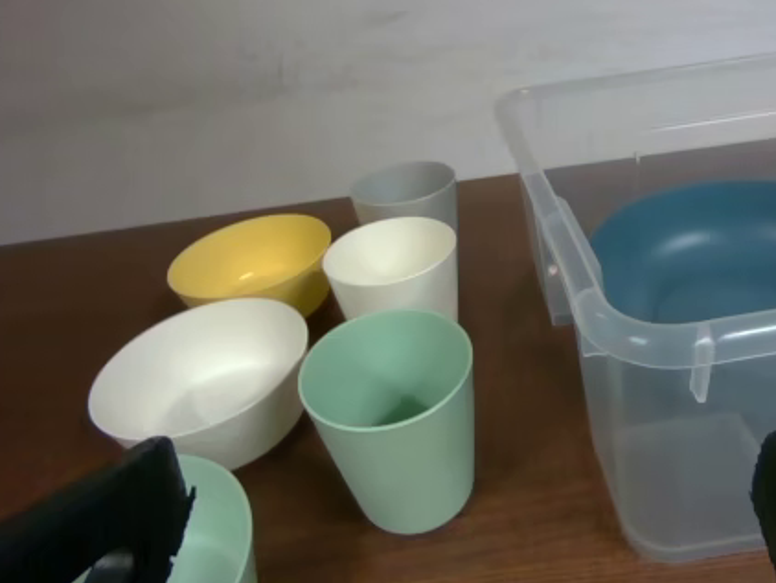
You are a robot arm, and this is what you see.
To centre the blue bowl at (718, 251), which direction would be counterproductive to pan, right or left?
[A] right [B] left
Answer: B
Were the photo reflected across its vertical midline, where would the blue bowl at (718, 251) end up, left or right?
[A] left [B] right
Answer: A
